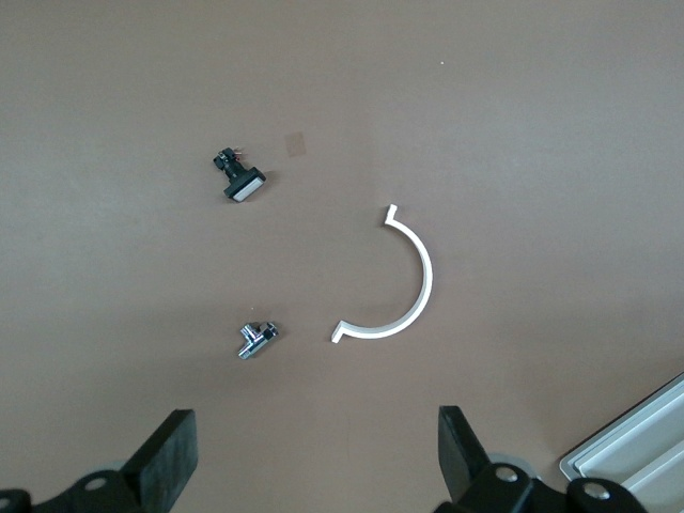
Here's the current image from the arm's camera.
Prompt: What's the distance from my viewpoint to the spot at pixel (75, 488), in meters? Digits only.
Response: 0.103

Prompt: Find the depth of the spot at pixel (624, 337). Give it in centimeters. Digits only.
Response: 56.0

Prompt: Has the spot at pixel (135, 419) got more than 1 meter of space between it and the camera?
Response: no

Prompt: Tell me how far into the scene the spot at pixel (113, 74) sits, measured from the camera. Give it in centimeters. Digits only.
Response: 53.2

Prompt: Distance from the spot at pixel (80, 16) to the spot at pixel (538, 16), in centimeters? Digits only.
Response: 58.6

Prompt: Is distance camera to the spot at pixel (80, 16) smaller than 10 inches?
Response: no

